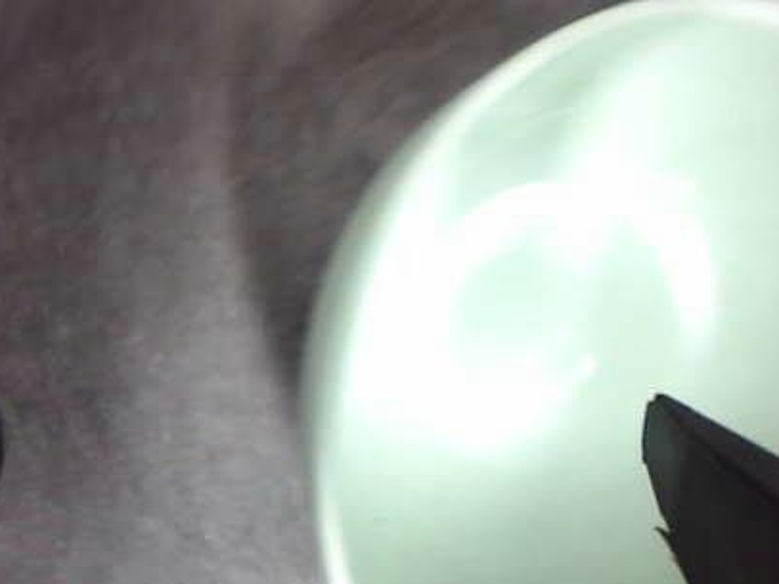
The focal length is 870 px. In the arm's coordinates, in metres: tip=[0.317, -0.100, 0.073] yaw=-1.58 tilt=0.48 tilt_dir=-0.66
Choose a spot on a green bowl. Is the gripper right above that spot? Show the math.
Green bowl: pixel (670, 203)
Where the gripper would land: (251, 366)
Gap right in the image ≈ 0.092 m
Gap up in the image ≈ 0.033 m
Image right, in the arm's axes = (cos(yaw), sin(yaw)) = (cos(-1.58), sin(-1.58)) = (-0.009, -1.000)
Image up, in the arm's axes = (-sin(yaw), cos(yaw)) = (1.000, -0.009)
Move = gap right × image right + gap up × image up = 0.092 × (-0.009, -1.000) + 0.033 × (1.000, -0.009) = (0.032, -0.092) m
Target = tip + move = (0.317, -0.100) + (0.032, -0.092) = (0.349, -0.192) m
Distance to move = √(0.032² + (-0.092)²) = 0.097 m
Lined up (within 0.02 m)? 0.097 ≥ 0.02, so no
